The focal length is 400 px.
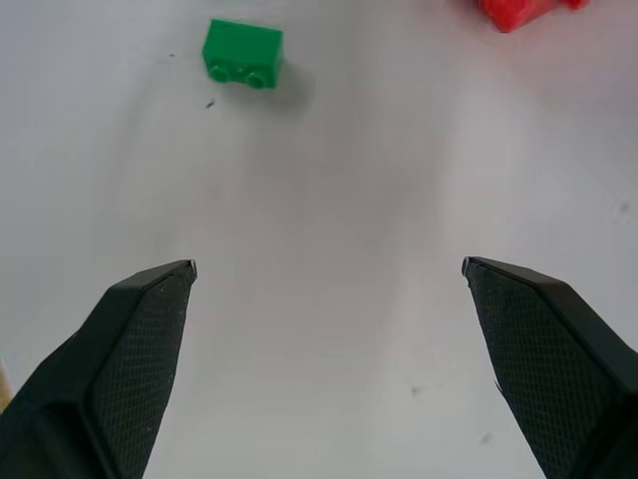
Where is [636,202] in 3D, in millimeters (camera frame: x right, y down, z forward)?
(146, -16, 176)

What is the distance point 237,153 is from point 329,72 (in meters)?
0.06

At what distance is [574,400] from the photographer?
6.3 cm

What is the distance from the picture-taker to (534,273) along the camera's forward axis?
0.08m

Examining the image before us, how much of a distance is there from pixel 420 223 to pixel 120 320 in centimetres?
13.3

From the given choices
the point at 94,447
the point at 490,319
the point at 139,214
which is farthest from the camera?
the point at 139,214

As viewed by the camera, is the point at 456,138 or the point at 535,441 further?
the point at 456,138

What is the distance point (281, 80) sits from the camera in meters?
0.19

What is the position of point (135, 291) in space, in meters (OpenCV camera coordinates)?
(-0.033, 0.010, 0.073)

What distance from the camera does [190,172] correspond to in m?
0.18

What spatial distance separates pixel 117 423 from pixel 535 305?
0.247 ft

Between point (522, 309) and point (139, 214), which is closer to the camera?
point (522, 309)

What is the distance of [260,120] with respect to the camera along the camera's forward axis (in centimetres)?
18.3

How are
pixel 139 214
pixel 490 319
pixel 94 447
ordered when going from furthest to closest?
pixel 139 214
pixel 490 319
pixel 94 447

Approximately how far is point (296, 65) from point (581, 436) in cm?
18.0

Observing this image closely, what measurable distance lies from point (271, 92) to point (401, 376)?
139mm

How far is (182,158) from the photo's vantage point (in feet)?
0.58

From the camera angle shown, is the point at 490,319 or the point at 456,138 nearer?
the point at 490,319

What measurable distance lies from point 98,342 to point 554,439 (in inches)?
3.09

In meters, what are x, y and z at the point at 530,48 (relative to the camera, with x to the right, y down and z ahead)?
(0.109, -0.095, 0.195)

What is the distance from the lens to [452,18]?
0.20m

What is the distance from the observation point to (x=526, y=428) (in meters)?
0.07

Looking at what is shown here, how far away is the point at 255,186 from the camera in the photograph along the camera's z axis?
17.5 centimetres
